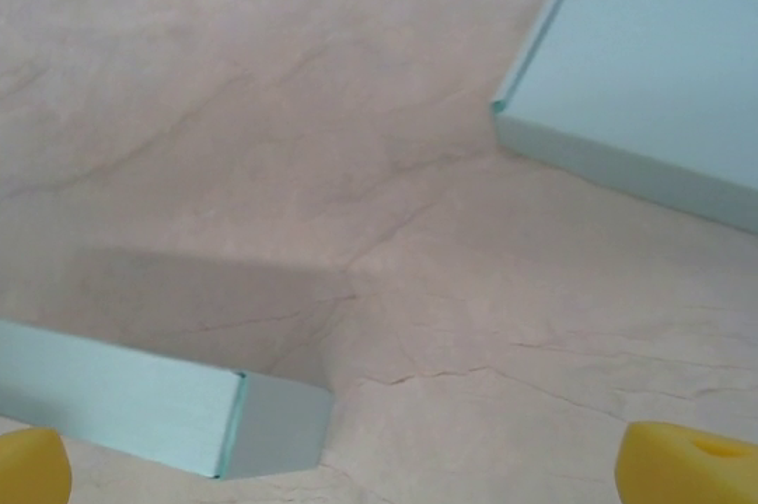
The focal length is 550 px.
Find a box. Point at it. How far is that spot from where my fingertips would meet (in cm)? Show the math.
Where the fingertips would meet: at (340, 454), depth: about 9.3 cm
Box: at (128, 399), depth: about 22.4 cm
Forward = object depth - fingertip depth = 22.4 - 9.3 = 13.1 cm
Right of the fingertips: about -8.4 cm
Down from the fingertips: about 2.7 cm
Distance = sqrt(forward^2 + right^2 + down^2) = sqrt(13.1^2 + (-8.4)^2 + 2.7^2) = 15.8 cm
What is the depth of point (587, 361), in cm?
26.5
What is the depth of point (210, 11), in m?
0.426
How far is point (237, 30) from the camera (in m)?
0.411
